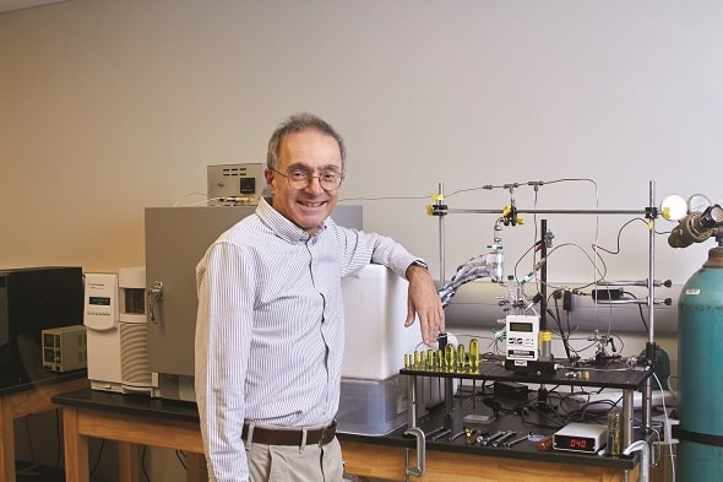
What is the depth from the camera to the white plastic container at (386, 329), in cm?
236.3
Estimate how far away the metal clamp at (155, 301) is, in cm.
264.6
